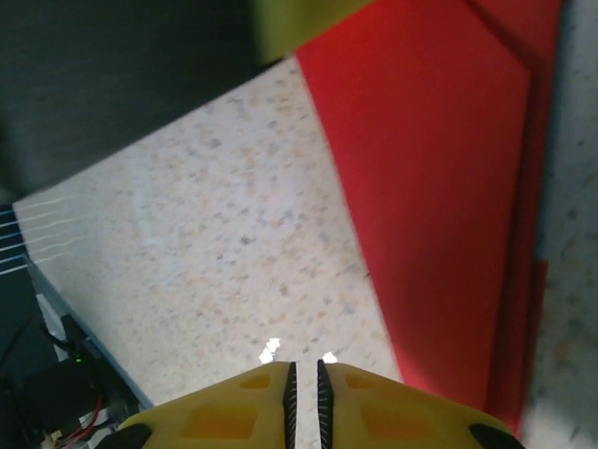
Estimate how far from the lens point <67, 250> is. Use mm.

Approximately 393 mm.

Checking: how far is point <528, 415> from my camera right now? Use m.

About 0.088 m.

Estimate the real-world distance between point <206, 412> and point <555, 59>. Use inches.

Close to 3.2 in.

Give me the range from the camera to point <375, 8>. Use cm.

That's 8.6 cm.

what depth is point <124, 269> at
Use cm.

Approximately 27.4 cm.

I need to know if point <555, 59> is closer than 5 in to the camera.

yes

